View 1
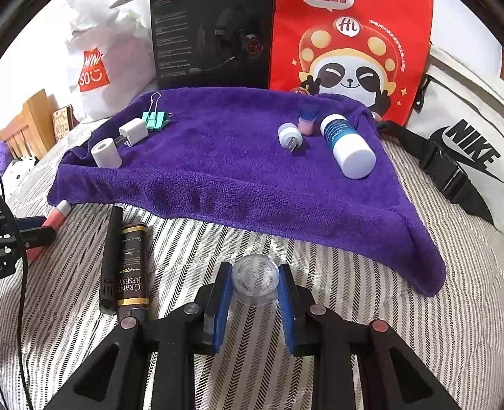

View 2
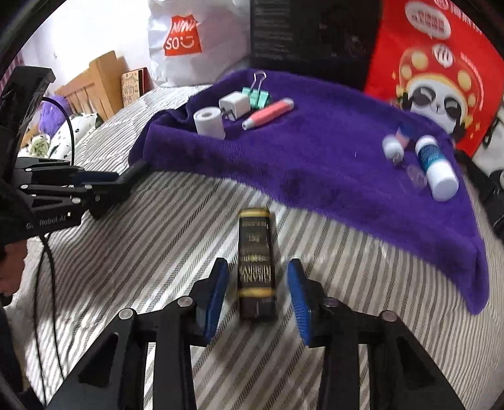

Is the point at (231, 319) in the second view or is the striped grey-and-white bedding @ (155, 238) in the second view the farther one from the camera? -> The striped grey-and-white bedding @ (155, 238) in the second view.
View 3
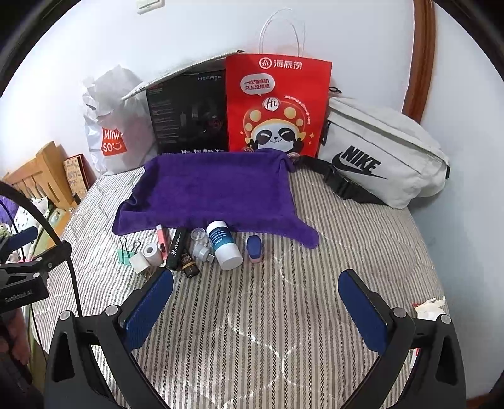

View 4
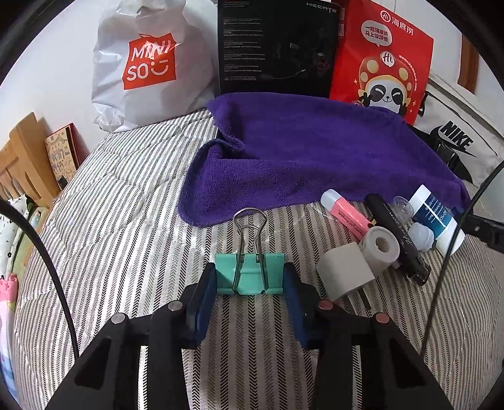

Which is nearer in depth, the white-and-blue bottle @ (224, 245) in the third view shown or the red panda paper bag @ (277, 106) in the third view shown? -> The white-and-blue bottle is nearer.
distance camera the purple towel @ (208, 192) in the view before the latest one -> Depth: 15.8in.
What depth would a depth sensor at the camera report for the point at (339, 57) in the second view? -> Estimated at 8.9in.
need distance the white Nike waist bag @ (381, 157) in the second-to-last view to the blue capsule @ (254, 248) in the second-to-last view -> It comes to 13.0in.
